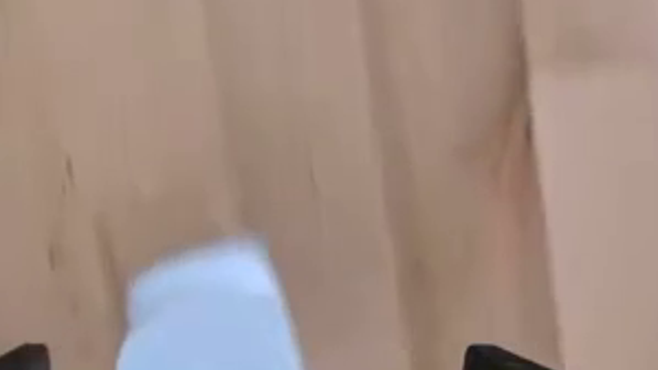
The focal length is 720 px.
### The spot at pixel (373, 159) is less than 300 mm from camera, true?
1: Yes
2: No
1

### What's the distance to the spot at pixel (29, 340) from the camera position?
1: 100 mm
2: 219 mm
2

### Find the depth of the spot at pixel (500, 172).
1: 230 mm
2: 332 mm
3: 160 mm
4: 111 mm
1

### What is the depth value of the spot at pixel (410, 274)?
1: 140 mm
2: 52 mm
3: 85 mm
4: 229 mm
4

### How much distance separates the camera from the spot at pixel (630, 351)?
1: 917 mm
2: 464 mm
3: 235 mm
3

